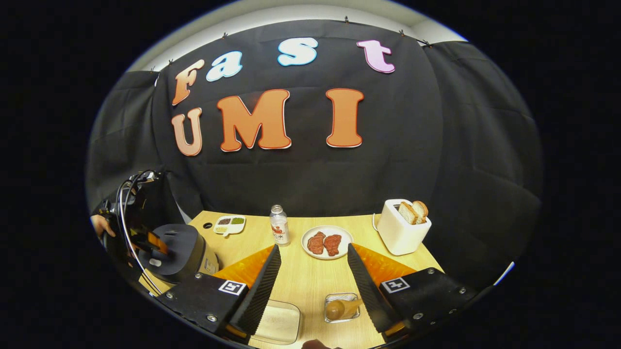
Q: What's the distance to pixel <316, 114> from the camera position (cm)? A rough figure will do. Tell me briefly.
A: 59 centimetres from the camera.
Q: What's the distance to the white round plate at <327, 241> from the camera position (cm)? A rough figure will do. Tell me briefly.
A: 54 centimetres from the camera.
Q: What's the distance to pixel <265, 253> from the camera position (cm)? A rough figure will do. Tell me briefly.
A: 12 centimetres from the camera.
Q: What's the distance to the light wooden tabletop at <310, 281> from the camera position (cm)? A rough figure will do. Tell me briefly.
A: 37 centimetres from the camera.
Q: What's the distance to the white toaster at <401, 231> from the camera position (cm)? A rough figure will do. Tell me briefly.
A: 40 centimetres from the camera.
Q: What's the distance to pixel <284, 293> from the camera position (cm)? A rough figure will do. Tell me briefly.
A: 32 centimetres from the camera.
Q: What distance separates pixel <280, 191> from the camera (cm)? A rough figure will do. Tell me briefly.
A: Pixel <280, 191> sits about 72 centimetres away.
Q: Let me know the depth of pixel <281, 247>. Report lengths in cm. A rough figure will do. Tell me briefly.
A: 53 centimetres or so.
